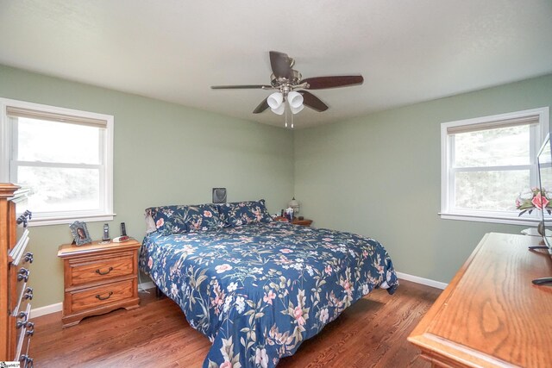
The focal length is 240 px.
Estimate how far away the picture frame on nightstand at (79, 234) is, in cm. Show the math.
Opposite edges: (76, 220), (82, 245)
Actual size ~ 26.1 cm
Apparent size = sqrt((82 - 76)**2 + (245 - 220)**2) = 26 px
Depth = focal length * actual size / apparent size = 240 * 26.1 / 26 = 240.9 cm
